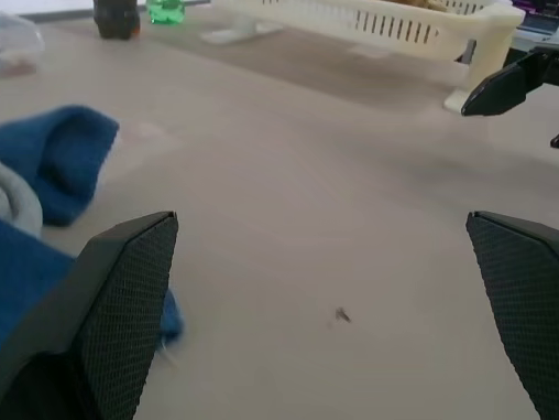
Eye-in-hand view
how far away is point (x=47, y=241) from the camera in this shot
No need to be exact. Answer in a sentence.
The camera is 237mm from point (x=47, y=241).
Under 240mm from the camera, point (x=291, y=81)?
no
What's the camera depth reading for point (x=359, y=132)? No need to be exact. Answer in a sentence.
Its depth is about 401mm.
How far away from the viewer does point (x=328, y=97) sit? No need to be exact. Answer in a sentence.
The depth is 476mm.
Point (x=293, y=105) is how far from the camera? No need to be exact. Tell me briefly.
446mm from the camera.
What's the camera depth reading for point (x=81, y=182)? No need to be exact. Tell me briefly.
259mm from the camera.
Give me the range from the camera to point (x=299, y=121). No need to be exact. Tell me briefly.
Depth: 409mm.
